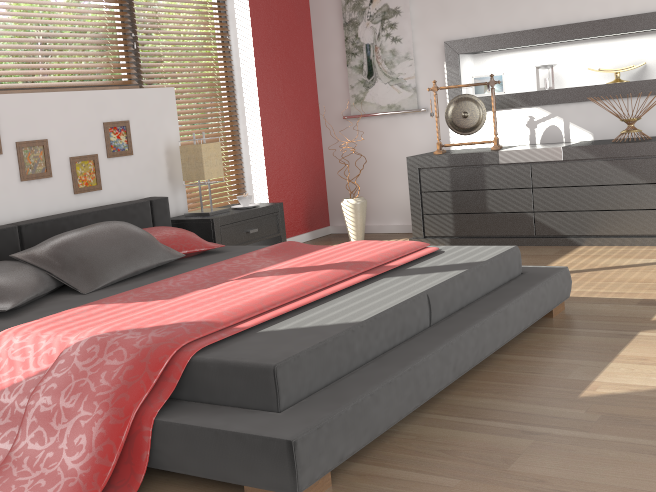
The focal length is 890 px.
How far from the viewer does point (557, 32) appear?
589 cm

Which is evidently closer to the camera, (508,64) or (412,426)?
(412,426)

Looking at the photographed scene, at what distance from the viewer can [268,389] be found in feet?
7.64

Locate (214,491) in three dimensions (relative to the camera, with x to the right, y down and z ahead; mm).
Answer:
(-297, 640, 2315)

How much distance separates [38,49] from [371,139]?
2.72 metres

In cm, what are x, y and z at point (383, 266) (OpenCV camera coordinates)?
(22, 8, 350)

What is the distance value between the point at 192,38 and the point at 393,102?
1.58m

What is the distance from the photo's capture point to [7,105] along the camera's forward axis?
14.2 ft

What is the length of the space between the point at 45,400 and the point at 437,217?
384 cm

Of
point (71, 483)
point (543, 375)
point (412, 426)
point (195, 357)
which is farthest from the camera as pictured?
point (543, 375)

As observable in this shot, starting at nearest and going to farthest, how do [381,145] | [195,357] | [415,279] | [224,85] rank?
1. [195,357]
2. [415,279]
3. [224,85]
4. [381,145]

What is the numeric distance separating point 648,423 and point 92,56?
391 centimetres

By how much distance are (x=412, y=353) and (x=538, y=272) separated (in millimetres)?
1270

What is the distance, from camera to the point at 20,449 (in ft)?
8.09

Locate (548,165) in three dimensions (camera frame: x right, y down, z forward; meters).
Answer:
(1.35, -0.50, 5.52)

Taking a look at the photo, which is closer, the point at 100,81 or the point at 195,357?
the point at 195,357

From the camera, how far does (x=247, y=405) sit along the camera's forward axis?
2376 millimetres

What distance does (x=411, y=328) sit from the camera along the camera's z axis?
2969mm

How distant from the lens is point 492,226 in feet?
19.0

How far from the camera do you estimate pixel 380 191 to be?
6800 mm

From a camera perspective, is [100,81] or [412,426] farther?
[100,81]

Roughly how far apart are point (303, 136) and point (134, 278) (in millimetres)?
3115

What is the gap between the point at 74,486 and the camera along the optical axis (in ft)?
7.44
